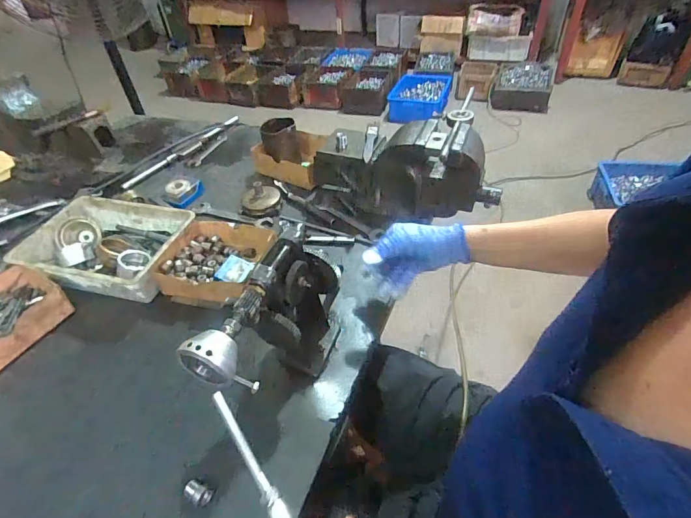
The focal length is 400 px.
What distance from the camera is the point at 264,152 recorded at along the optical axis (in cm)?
85.5

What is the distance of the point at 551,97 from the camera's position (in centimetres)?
241.6

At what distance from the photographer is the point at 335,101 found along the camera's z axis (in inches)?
104.31

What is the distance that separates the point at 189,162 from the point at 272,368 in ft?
2.122

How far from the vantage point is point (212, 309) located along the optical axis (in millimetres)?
605

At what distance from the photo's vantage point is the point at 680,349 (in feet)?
0.602

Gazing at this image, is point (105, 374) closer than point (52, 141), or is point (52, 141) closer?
point (105, 374)

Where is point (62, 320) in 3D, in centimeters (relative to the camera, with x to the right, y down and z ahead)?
(-43.7, 9.5, 61.1)

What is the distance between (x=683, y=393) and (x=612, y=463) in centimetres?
4.7

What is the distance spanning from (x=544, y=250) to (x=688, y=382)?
324mm

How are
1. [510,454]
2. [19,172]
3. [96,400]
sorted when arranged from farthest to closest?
[19,172] → [96,400] → [510,454]

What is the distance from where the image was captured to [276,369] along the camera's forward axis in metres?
0.502

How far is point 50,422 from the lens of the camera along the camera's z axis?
0.500m

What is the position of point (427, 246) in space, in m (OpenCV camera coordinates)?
(0.105, -0.015, 0.506)

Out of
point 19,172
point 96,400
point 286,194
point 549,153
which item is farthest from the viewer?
point 549,153

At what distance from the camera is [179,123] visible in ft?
3.823

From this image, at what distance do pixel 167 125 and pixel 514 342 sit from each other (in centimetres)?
125.3

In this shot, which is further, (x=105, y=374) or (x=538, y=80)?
(x=538, y=80)

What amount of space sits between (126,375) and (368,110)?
243.1cm

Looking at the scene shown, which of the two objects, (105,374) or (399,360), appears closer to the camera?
(105,374)

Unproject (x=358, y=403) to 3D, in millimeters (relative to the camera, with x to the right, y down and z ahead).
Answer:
(20, 222, 610)

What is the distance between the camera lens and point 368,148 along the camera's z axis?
27.83 inches

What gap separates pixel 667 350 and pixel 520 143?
2306mm
